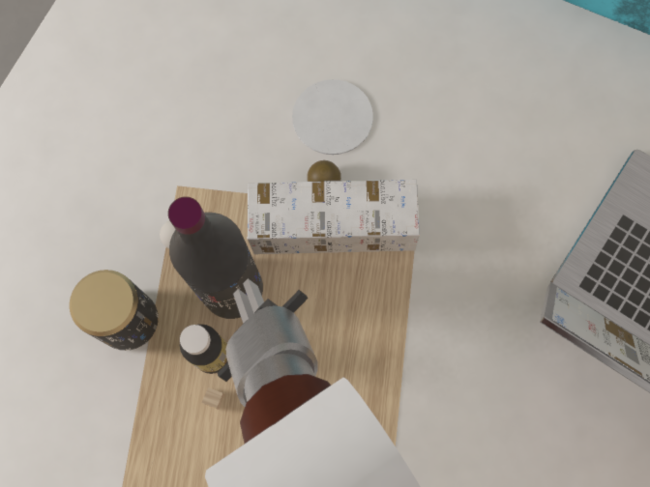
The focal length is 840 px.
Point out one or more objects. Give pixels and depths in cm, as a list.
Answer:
- can (113, 310): 92.2 cm
- bottle (211, 256): 81.8 cm
- box (333, 216): 98.6 cm

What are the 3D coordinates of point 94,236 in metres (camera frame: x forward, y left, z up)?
(1.063, 0.287, 0.009)

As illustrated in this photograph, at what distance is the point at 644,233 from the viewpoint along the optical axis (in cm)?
102.7

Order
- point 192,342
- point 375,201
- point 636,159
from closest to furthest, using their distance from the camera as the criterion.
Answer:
point 192,342 → point 375,201 → point 636,159

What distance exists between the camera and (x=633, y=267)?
1016 millimetres

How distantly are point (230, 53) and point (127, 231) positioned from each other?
274 millimetres

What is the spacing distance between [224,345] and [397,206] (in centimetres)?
25.6

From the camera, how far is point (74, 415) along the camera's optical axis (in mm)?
1003

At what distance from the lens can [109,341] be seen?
95.3 centimetres

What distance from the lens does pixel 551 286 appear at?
3.256 ft

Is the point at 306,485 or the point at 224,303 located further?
the point at 224,303

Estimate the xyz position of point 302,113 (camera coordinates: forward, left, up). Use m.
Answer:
(1.096, 0.029, 0.169)

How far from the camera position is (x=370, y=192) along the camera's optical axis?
0.992 metres

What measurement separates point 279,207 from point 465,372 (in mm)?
297

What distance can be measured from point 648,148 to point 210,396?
2.083 ft

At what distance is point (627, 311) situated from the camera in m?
1.001

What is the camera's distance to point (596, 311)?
39.33 inches

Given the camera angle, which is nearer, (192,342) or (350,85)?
(192,342)
